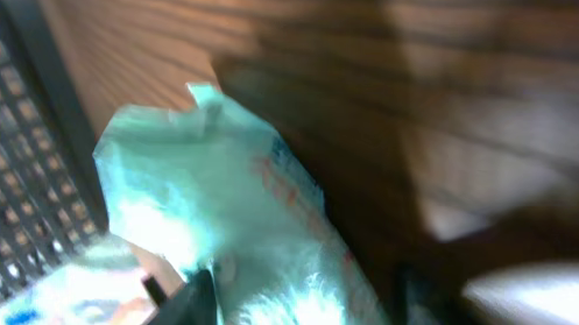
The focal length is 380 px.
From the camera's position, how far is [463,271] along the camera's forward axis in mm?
77

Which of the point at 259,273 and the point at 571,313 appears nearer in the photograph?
the point at 571,313

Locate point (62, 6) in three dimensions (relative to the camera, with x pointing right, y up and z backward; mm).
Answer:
(-173, 119, -286)

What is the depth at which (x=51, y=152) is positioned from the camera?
458mm

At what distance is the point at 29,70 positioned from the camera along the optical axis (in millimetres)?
413

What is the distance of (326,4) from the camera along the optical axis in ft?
0.246

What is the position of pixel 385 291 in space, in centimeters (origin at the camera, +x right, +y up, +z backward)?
(2.6, -3.5, -10.3)

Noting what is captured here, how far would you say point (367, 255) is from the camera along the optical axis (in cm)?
10.3

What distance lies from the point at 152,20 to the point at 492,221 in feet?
0.469

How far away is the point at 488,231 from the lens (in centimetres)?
6.8

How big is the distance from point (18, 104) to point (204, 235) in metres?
0.430

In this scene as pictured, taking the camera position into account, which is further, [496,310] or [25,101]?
[25,101]

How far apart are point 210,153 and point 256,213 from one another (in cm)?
2.2

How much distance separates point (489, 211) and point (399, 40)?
34 mm

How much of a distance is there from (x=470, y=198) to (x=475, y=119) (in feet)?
0.052

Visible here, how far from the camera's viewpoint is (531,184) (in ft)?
0.190

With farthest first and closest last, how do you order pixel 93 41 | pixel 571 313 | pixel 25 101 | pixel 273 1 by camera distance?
pixel 25 101, pixel 93 41, pixel 273 1, pixel 571 313

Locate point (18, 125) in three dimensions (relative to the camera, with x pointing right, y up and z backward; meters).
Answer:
(-0.302, 0.042, -0.422)

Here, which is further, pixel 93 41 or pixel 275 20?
pixel 93 41

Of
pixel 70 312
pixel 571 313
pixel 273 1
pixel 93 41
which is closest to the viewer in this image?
pixel 571 313

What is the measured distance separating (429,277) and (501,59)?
2.10 inches

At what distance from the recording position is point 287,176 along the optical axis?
0.328ft

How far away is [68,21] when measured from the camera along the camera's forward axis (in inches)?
11.58
